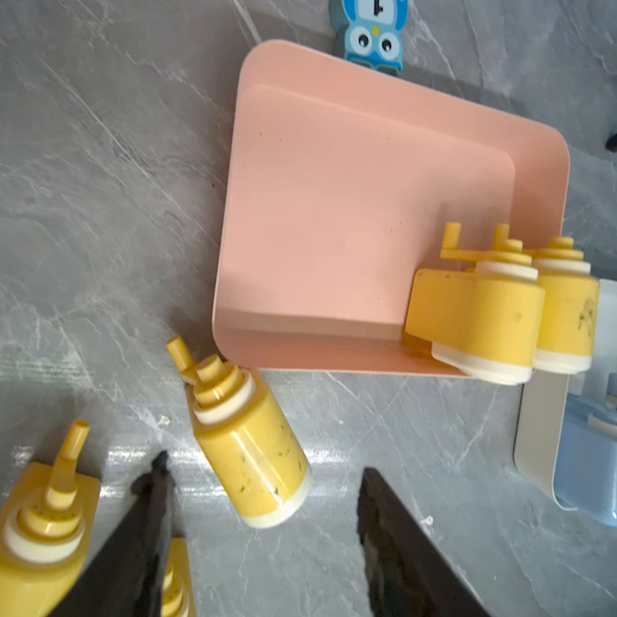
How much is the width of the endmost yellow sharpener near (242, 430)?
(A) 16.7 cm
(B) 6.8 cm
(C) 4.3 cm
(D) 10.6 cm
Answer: C
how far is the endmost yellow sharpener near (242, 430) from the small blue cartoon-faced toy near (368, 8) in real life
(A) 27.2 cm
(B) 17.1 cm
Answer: A
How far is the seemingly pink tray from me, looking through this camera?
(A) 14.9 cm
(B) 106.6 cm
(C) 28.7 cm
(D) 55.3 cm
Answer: C
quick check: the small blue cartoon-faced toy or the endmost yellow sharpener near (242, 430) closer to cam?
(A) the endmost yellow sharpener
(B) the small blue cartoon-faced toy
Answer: A
